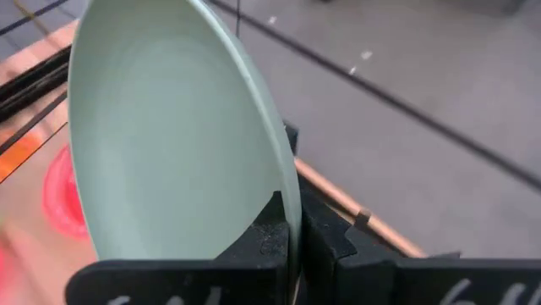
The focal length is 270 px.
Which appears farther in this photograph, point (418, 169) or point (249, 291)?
point (418, 169)

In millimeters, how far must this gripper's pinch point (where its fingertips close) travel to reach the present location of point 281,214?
28

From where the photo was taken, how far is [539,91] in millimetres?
1682

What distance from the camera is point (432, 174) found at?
1419 mm

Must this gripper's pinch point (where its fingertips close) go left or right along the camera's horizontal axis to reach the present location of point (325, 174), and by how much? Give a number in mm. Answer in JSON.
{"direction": "right", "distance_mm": 278}

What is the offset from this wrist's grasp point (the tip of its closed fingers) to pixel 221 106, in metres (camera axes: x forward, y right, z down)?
(0.019, -0.033, -0.041)

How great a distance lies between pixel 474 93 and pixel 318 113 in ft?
3.29

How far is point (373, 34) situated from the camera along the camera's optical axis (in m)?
1.98

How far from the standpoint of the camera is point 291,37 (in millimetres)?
1967

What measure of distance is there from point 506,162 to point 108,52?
1886mm

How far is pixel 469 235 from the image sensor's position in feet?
4.14

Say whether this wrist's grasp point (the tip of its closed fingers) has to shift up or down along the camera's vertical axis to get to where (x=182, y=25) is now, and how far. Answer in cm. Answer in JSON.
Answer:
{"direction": "up", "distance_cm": 7.8}

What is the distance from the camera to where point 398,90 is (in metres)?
1.72

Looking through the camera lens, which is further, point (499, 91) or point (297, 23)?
point (297, 23)

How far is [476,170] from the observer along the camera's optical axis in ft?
4.69

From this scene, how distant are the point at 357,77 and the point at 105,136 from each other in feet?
5.88

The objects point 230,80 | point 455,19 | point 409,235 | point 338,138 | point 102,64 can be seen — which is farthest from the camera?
point 455,19

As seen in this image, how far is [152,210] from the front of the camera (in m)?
0.18

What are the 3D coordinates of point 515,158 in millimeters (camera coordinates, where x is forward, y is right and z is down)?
(1465, 1328, 23)

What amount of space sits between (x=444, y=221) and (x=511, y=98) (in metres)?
1.00

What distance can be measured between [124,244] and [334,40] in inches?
80.95

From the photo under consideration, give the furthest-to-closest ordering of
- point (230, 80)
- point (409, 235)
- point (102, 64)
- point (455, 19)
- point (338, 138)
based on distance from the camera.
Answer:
point (455, 19), point (338, 138), point (409, 235), point (102, 64), point (230, 80)

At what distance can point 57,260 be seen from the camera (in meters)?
0.44

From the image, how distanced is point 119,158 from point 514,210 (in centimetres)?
174.4

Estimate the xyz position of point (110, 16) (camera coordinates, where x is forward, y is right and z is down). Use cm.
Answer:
(14.7, -8.6, -7.4)

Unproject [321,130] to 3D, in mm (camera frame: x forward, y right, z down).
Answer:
(1564, 300, -134)

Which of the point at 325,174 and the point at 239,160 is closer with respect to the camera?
the point at 239,160
